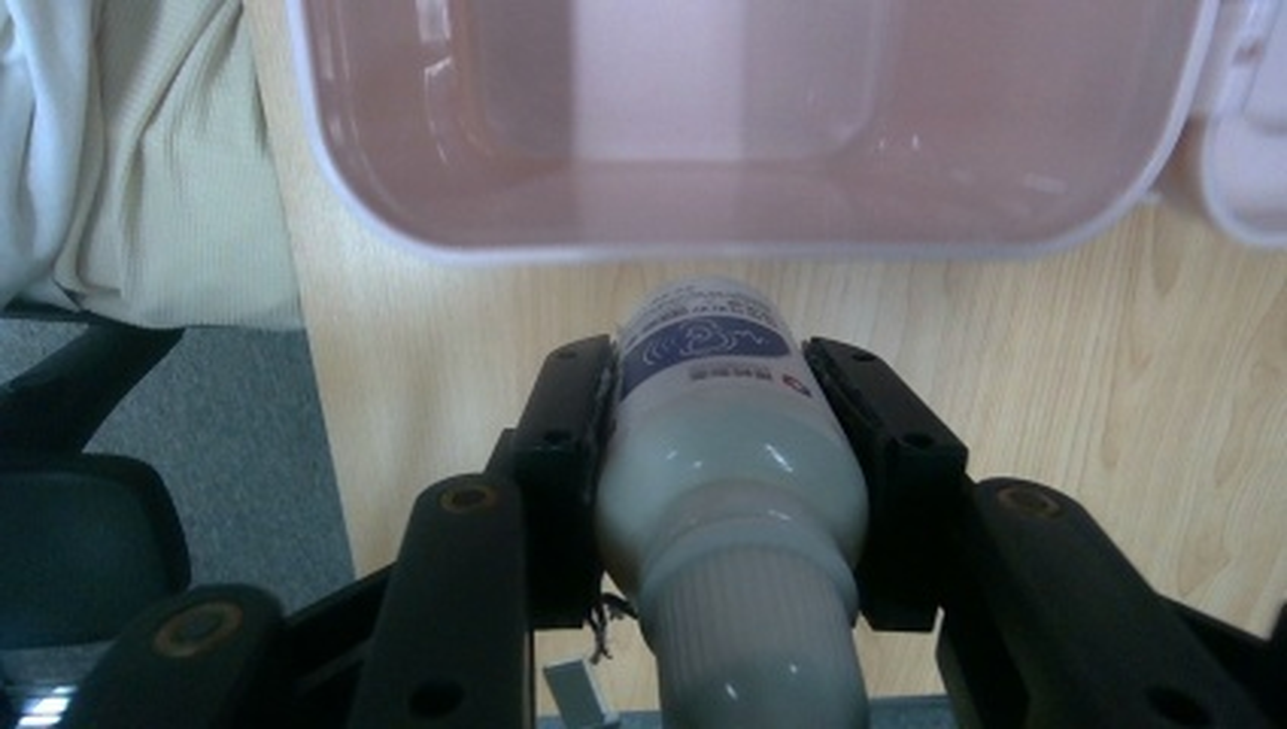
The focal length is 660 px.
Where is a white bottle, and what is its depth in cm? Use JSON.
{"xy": [730, 511], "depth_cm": 6.5}
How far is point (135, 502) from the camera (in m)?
0.272
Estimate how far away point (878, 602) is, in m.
0.079
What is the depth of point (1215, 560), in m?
0.336
